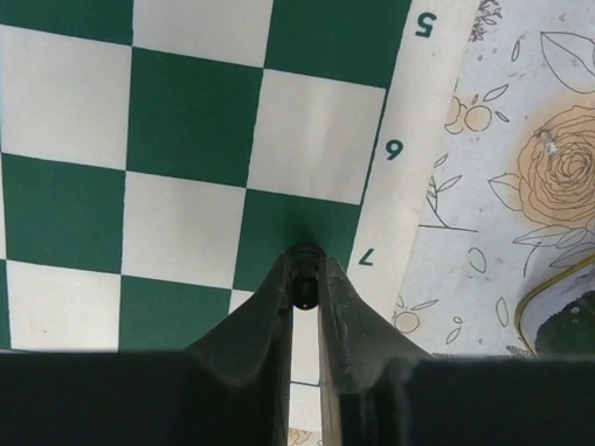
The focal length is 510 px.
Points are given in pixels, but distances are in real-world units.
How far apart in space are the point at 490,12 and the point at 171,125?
0.321 ft

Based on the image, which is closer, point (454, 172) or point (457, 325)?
point (454, 172)

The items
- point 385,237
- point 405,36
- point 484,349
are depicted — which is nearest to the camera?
point 405,36

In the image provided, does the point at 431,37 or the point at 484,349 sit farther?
the point at 484,349

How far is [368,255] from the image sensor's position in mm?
169

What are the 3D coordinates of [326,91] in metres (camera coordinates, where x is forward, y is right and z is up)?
(0.147, 0.009, 0.039)

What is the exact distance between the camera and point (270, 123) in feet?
0.493

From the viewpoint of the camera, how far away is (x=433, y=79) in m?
0.146

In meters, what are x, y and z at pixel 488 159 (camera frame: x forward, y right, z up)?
(0.157, 0.060, 0.020)

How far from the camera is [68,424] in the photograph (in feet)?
0.105

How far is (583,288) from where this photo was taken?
0.164 meters

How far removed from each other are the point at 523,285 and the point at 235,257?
0.332 feet

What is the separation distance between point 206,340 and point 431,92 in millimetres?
101

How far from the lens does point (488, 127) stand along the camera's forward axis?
15.3cm

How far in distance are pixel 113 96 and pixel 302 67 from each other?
55 millimetres

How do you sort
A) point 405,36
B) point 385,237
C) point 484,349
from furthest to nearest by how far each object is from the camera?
point 484,349
point 385,237
point 405,36

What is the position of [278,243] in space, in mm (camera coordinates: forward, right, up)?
(167, -6, -7)

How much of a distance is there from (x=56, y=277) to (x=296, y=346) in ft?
0.383

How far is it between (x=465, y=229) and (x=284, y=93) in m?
0.075

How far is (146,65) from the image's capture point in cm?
14.3

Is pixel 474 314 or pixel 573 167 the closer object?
pixel 573 167

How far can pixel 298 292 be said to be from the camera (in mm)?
112

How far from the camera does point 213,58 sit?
14.2 cm
